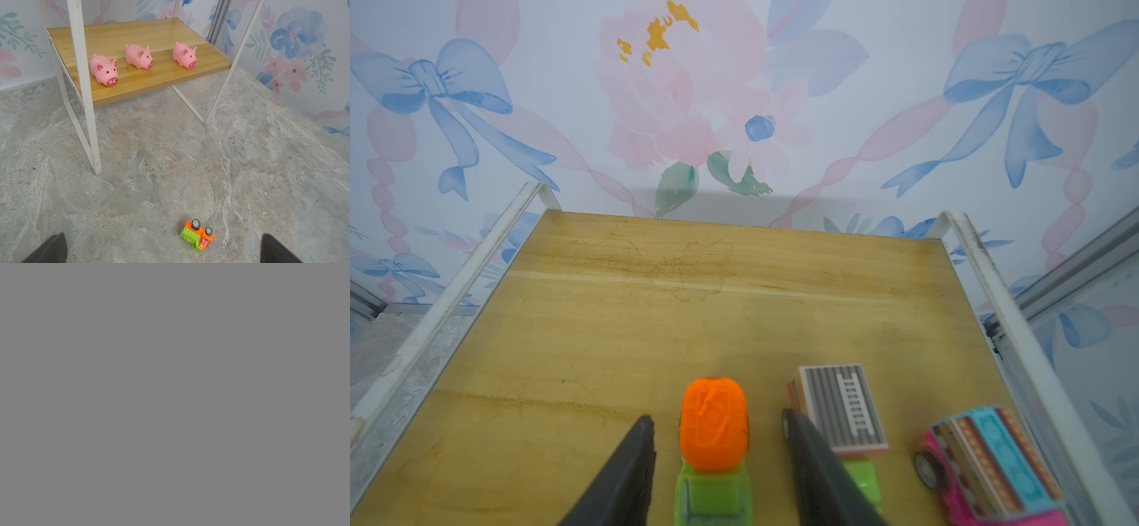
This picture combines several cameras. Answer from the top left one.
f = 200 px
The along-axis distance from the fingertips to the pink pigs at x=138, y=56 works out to 26 cm.
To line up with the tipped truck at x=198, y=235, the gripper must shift right.
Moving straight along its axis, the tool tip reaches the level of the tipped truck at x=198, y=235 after 15 cm.
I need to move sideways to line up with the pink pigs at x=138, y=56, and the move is 3 cm to the left.
